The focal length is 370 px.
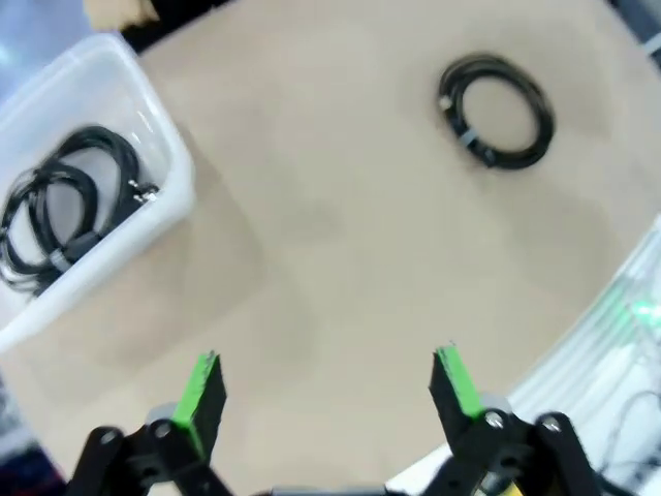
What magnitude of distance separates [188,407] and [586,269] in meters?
0.487

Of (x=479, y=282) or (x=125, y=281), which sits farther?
(x=479, y=282)

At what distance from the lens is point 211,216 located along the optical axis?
1.237 feet

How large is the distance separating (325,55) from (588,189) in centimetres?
38.6

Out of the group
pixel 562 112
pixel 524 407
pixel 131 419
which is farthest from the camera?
pixel 524 407

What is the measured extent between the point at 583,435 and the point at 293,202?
0.678m

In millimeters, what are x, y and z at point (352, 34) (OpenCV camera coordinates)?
(28, -273, 412)

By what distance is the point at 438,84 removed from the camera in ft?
1.355

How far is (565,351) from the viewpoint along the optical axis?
1.801 ft

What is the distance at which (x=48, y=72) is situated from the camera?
26.5 centimetres

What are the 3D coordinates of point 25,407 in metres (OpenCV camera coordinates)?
(-0.392, 0.198, 0.336)

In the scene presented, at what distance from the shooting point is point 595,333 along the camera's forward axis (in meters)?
0.557

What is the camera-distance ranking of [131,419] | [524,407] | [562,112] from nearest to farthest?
[131,419] → [562,112] → [524,407]

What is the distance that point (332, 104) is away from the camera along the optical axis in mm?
399

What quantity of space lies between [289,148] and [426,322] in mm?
237

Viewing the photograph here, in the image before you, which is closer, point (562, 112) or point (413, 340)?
point (413, 340)

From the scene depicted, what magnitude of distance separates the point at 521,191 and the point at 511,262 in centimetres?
8.9

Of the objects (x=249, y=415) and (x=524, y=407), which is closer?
(x=249, y=415)

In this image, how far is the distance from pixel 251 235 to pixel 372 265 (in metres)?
0.128

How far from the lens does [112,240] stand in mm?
260

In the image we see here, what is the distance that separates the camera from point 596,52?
1.483 ft

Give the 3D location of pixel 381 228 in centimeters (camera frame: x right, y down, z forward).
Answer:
(5.4, -2.6, 39.0)

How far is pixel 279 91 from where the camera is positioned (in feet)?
1.299
